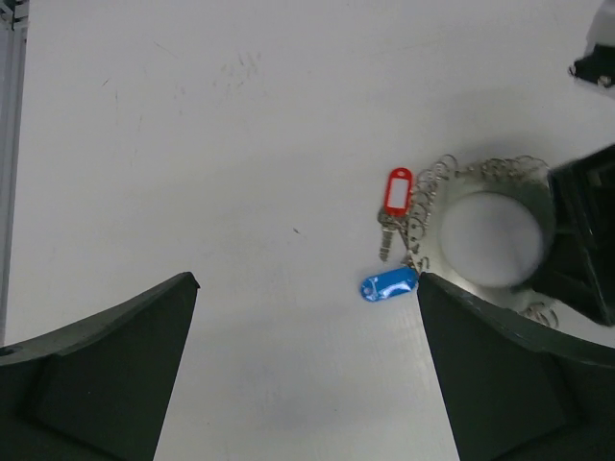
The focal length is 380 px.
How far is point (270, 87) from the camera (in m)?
0.391
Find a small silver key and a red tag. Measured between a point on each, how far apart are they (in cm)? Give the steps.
Small silver key: at (387, 221), depth ≈ 33.6 cm
Red tag: at (398, 196), depth ≈ 34.1 cm
Offset across the image ≈ 2.5 cm
Depth offset = 34.1 - 33.6 = 0.5 cm
Total distance = √(offset across the image² + depth offset²) = √(2.5² + 0.5²) = 2.5 cm
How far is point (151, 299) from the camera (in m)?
0.112
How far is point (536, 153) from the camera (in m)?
0.336
